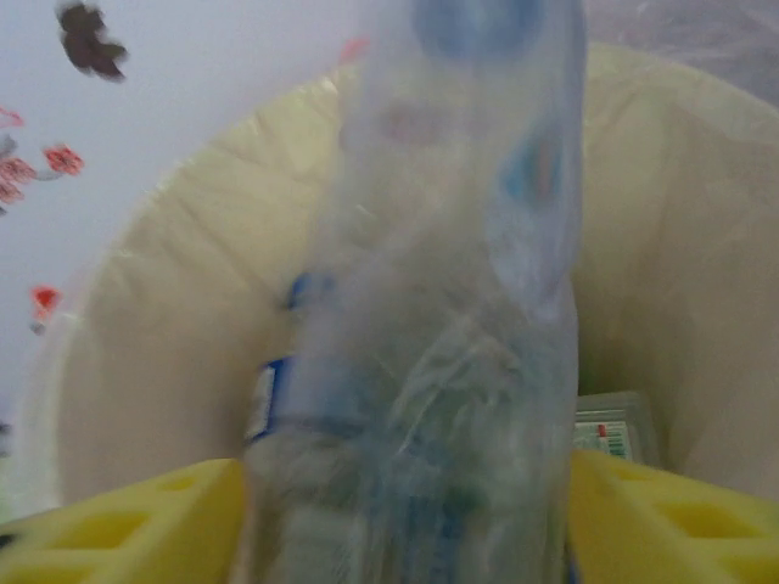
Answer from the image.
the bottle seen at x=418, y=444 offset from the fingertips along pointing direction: 1.0 cm.
